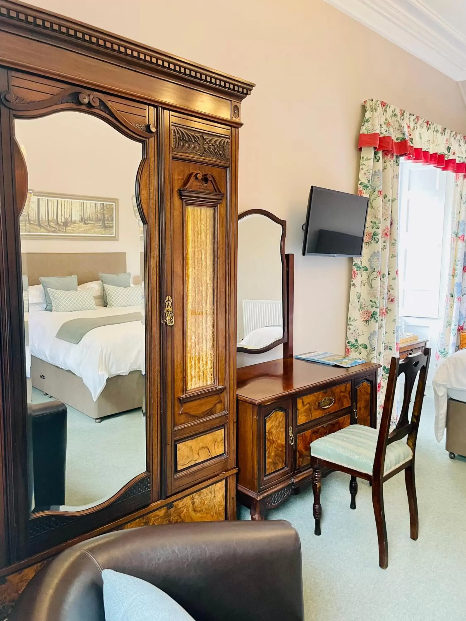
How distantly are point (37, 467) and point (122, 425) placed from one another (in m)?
0.31

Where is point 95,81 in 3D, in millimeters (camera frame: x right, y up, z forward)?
(-435, 724, 1457)

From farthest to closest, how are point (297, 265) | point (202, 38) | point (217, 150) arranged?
1. point (297, 265)
2. point (202, 38)
3. point (217, 150)

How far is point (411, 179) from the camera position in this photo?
4.61 meters

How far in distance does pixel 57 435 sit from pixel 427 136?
3766 millimetres

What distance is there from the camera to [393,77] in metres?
3.66

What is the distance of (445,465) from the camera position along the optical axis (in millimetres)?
3119

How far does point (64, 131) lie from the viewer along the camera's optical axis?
4.67ft

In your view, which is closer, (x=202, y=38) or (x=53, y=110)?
(x=53, y=110)

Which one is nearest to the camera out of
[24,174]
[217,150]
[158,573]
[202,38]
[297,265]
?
[158,573]

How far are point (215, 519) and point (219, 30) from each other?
2.44 m

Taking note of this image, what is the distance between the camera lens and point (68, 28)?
136 centimetres

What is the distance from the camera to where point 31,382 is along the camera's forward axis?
1.40m

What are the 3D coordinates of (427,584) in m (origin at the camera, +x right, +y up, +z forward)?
(0.82, -1.15, 1.95)

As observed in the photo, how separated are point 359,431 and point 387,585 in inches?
27.1

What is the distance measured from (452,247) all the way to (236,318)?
3.33 meters

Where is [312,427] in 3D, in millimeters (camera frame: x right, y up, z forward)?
(417, -613, 2428)

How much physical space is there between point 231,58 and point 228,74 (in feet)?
2.24

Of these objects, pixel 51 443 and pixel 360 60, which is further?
pixel 360 60

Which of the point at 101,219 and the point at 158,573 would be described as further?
the point at 101,219

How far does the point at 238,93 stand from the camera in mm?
1896

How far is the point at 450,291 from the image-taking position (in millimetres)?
4582

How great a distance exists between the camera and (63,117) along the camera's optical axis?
4.64 ft
